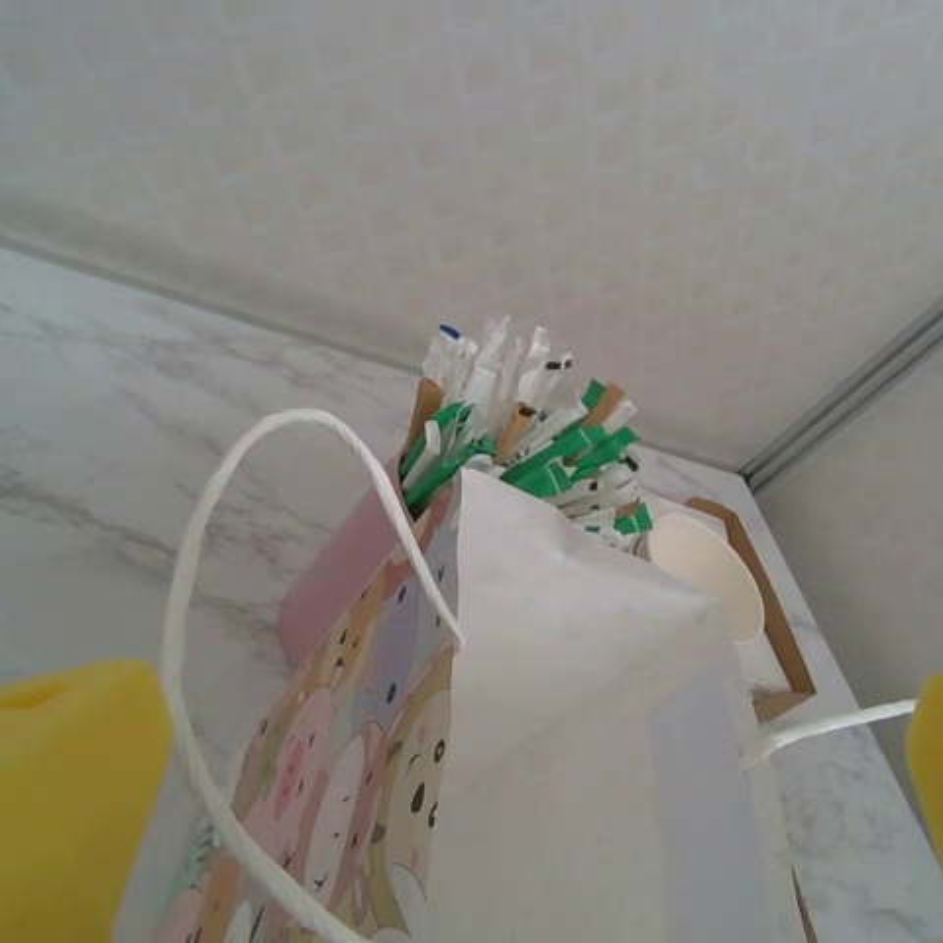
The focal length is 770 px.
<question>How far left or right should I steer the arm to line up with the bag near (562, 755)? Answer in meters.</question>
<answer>0.009 m right</answer>
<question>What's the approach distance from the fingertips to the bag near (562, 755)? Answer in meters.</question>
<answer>0.147 m</answer>
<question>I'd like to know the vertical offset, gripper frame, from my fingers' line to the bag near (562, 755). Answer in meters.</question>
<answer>0.181 m down</answer>
